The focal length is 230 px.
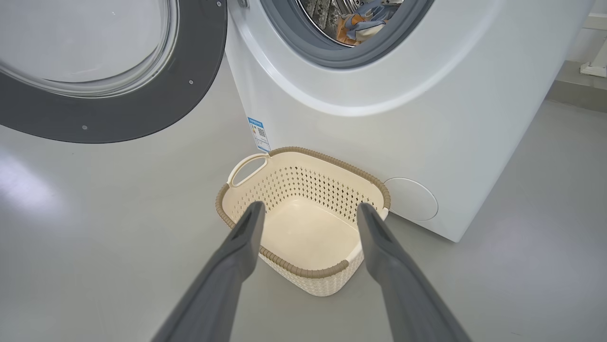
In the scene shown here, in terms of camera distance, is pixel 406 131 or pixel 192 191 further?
pixel 192 191

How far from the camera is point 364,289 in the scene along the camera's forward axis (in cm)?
39.4

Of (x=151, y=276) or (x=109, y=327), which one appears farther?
(x=151, y=276)

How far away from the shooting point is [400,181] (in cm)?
41.3

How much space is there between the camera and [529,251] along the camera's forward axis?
1.332 feet

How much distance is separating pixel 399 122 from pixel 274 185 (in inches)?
11.77

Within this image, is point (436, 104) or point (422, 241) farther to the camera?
point (422, 241)

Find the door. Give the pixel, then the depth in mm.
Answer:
(108, 71), 357 mm

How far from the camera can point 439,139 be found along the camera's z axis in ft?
1.06

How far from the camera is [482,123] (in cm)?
27.4

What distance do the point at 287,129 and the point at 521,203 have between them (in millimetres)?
539

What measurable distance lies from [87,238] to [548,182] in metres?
1.13

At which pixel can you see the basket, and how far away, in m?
(304,228), 0.510 m

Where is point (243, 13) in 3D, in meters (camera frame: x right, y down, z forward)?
(-0.115, -0.296, 0.444)

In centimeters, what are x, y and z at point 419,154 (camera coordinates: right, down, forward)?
(17.9, -2.1, 35.7)

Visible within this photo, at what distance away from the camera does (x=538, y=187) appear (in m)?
0.51

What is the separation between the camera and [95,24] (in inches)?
12.55

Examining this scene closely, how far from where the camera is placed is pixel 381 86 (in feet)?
1.16

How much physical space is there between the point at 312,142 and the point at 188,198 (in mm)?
379
